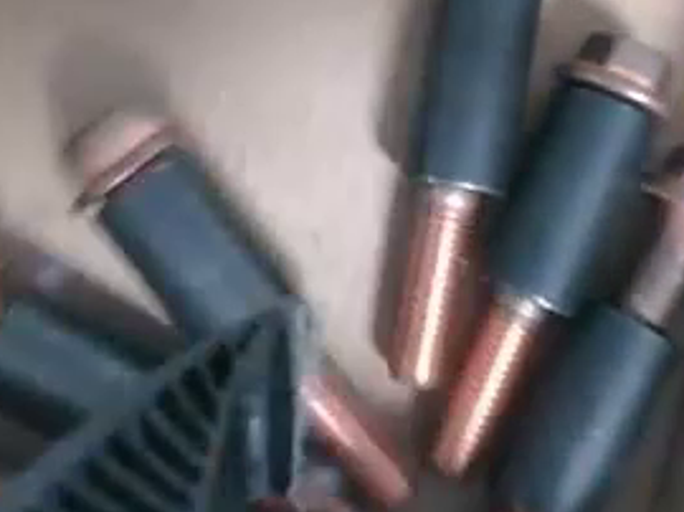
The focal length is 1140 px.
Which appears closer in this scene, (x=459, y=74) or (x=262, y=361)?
(x=262, y=361)

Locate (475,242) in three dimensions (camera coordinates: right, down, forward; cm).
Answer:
(2.3, -0.2, 19.4)

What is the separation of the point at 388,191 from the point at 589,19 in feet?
0.157

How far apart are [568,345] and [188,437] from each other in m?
0.103

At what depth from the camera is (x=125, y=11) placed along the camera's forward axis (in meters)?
0.194

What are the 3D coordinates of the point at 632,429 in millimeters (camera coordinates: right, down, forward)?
(48, 29, 192)

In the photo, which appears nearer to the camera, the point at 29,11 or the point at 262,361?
the point at 262,361

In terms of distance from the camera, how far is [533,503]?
0.190 metres

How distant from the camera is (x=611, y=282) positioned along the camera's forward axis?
0.660 feet

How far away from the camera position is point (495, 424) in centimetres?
19.3

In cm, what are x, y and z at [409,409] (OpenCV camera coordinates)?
(1.2, 2.6, 20.1)

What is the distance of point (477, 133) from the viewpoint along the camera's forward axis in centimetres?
18.5

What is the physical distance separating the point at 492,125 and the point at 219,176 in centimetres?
4.8

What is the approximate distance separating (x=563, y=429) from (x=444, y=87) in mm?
59

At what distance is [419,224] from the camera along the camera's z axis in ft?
0.632

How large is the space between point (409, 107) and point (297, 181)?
23 millimetres

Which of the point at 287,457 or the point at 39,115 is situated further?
the point at 39,115

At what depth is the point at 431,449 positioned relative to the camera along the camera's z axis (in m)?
0.199

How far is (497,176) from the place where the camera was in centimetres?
18.5

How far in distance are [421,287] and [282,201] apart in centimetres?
2.9

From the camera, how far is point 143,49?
0.195 metres
